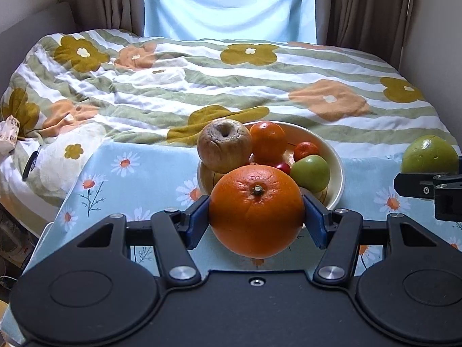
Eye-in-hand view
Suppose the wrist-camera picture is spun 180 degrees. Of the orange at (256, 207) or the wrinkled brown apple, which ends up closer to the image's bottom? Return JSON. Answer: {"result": "the wrinkled brown apple"}
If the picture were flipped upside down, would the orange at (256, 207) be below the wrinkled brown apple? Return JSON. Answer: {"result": "no"}
